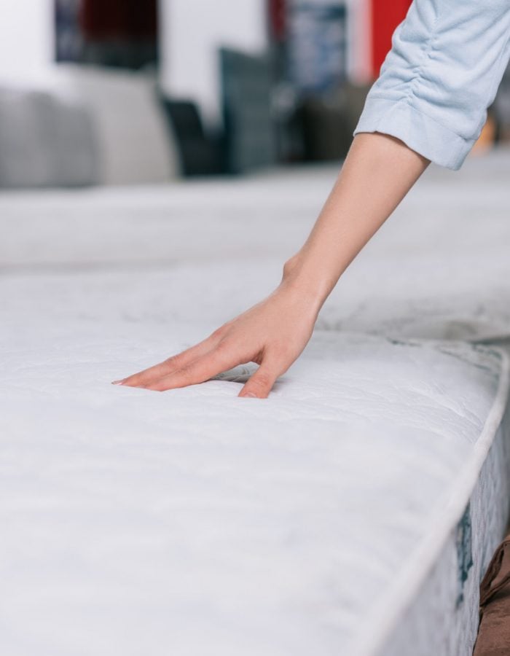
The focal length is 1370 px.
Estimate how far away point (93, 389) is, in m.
0.974
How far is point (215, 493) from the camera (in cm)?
81.6
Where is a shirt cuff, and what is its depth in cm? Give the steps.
Position in the image: (414, 130)
Endpoints: (364, 106), (466, 155)
Apparent size = √((466 - 364)² + (155 - 106)²) = 113 px
True size ≈ 8.8 cm
Distance from the camera = focal length · true size / apparent size = 1370 · 8.8 / 113 = 106.7 cm
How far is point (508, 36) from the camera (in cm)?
107.7
